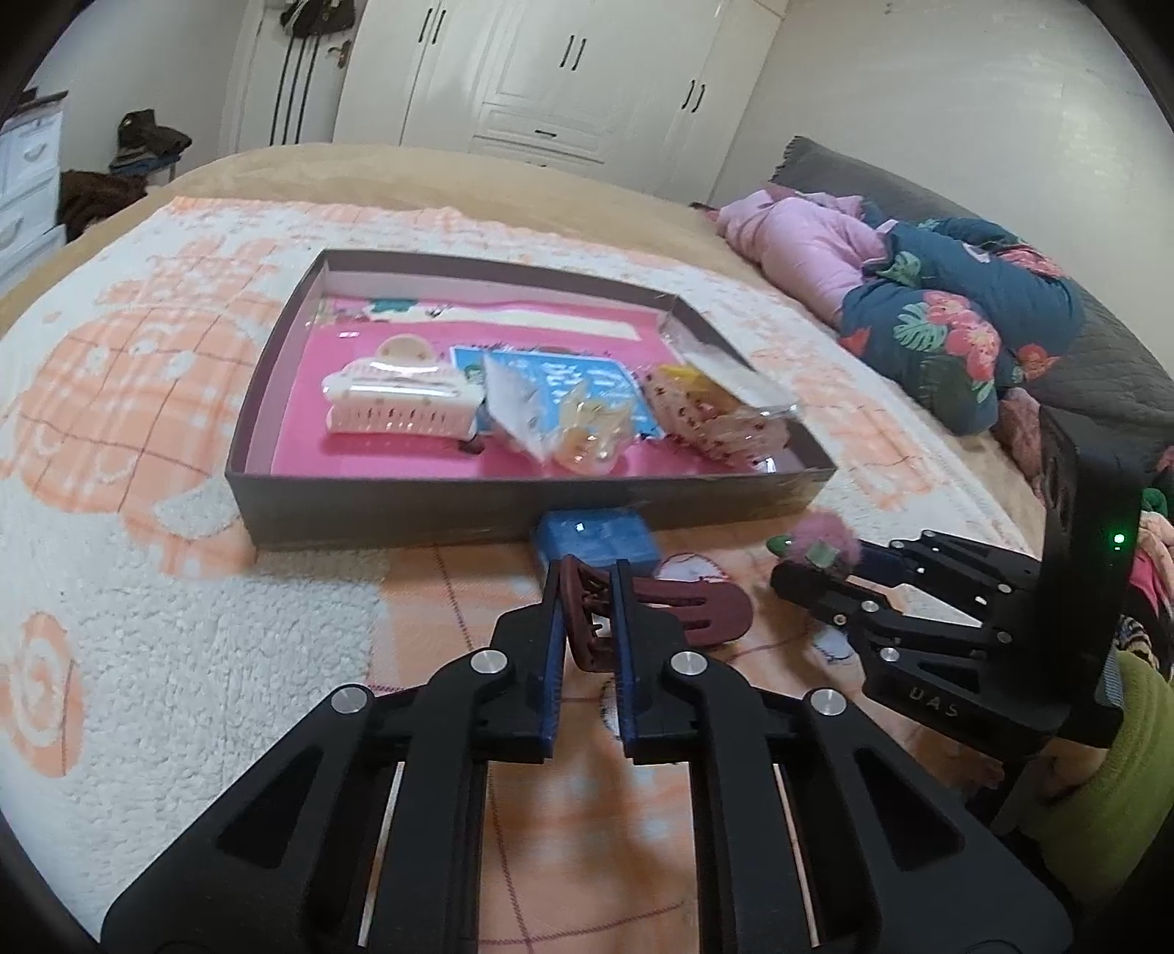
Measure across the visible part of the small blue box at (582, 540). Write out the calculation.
Physical size ≈ 4.7 cm
Edges: (532, 539), (656, 543)
Size in pixels = √((656 − 532)² + (543 − 539)²) = 124 px
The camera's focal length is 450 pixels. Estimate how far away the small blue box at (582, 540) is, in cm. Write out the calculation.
Distance from the camera = focal length × physical size / size in pixels = 450 × 4.7 / 124 = 17.1 cm
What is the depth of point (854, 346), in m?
0.656
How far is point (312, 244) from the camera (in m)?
0.332
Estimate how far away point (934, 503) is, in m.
0.335
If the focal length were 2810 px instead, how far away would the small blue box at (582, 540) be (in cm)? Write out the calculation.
Distance from the camera = focal length × physical size / size in pixels = 2810 × 4.7 / 124 = 106.5 cm
